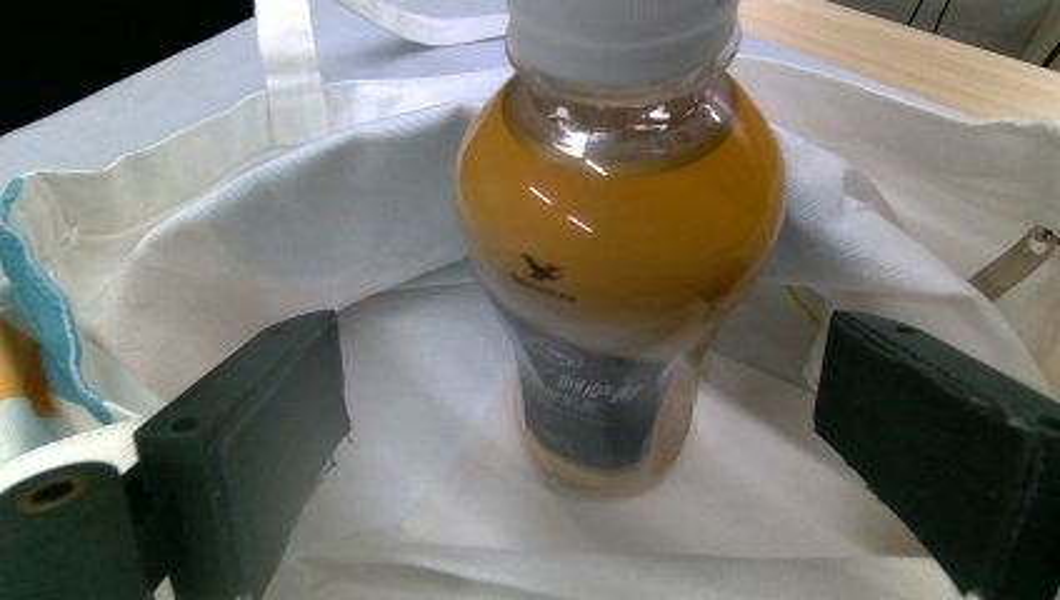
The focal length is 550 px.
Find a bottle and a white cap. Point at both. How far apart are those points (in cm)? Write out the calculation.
Bottle: pixel (621, 166), depth ≈ 7.6 cm
White cap: pixel (593, 43), depth ≈ 6.4 cm
Offset across the image ≈ 1.3 cm
Depth offset = 7.6 - 6.4 = 1.2 cm
Distance = sqrt(offset across the image^2 + depth offset^2) = sqrt(1.3^2 + 1.2^2) = 1.8 cm
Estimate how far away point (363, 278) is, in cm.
20.5
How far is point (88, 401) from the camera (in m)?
0.12
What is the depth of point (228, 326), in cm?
19.2
